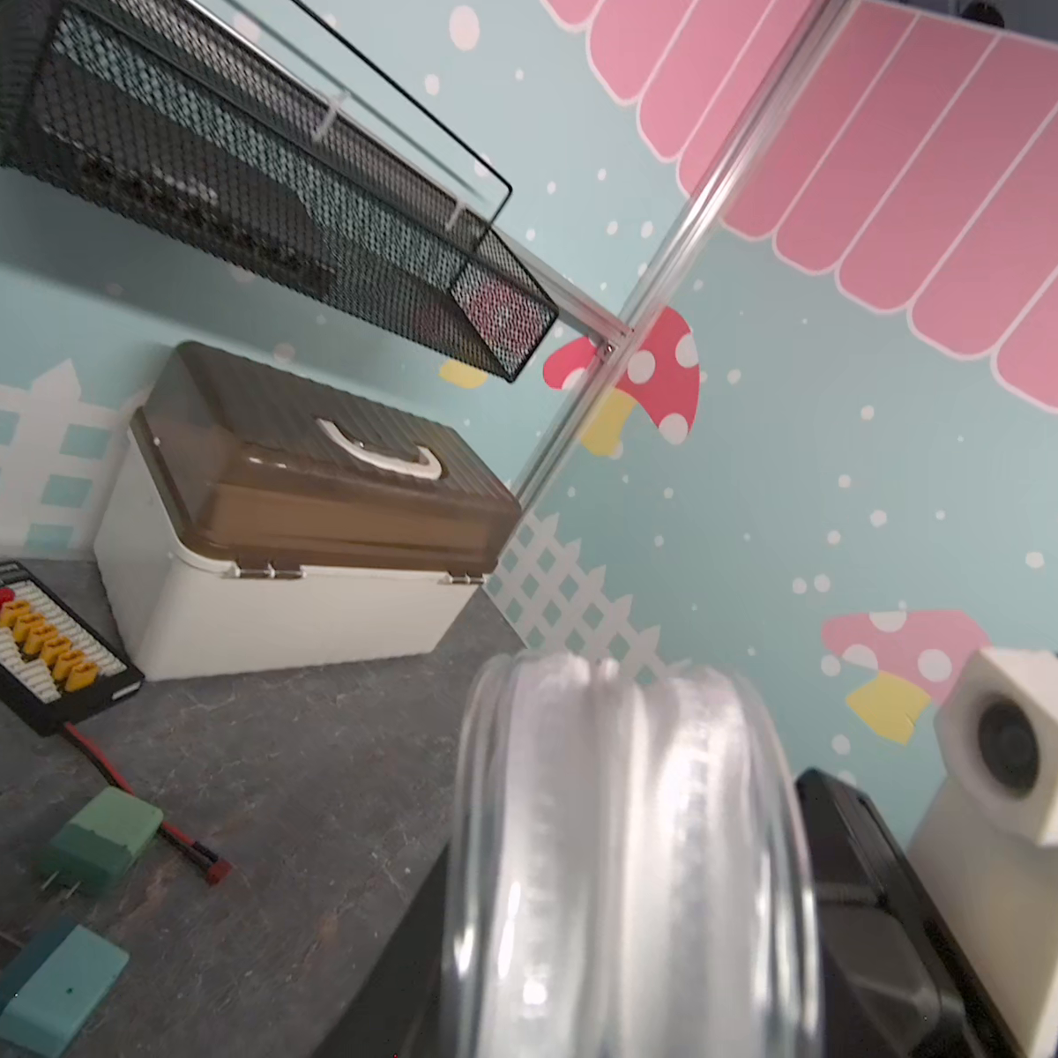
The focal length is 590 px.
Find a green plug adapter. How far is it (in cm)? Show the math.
Position in the image: (57, 979)
Endpoints: (12, 961), (89, 1017)
Span in the image = √((89 − 12)² + (1017 − 961)²) = 95 px
Real span ≈ 4.6 cm
Distance from the camera = focal length × real span / span in the image = 590 × 4.6 / 95 = 28.6 cm
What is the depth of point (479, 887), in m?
0.068
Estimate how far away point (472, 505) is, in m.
0.621
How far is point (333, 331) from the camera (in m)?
0.615
